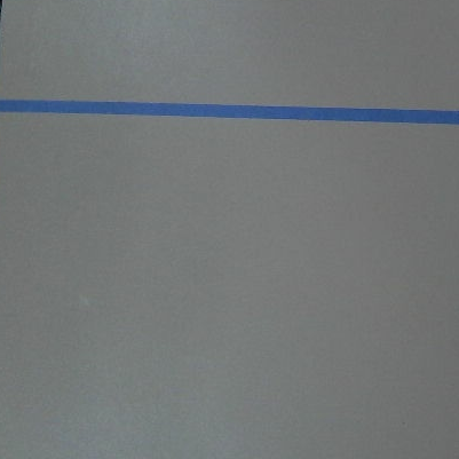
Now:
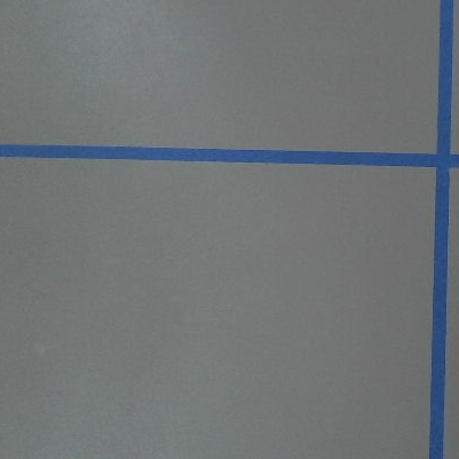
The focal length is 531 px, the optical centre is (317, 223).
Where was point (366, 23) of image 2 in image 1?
out of view
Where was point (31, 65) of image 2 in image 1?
[76, 22]
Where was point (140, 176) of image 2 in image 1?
[182, 133]
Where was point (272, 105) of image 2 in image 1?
[315, 62]
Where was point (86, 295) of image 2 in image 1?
[129, 249]
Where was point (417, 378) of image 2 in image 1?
[456, 337]
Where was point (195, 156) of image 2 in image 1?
[236, 112]
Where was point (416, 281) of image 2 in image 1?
[457, 240]
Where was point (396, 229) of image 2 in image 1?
[438, 188]
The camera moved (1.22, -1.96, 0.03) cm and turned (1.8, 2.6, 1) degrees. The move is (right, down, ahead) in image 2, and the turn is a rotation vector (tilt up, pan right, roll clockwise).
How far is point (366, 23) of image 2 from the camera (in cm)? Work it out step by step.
In image 1: out of view, so can't triangulate
Depth ≈ 40.8 cm
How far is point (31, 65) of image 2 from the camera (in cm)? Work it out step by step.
In image 1: (76, 22)
Lens distortion: small
Corrected for the turn = (76, 22) rotated by (-1.8, -2.6, -1) degrees = (46, 41)
Disparity in y = 41 - 65 = -24 px
Pixels from centre = 41 - 223 = -182 px
Depth = (focal length × move down - pixels from centre × move ahead) / disparity = (531 × (-1.96) - (-182) × 0.03) / (-24) = (-1040.76 - (-5.46)) / (-24) = -1035.3 / (-24) = 43.1 cm
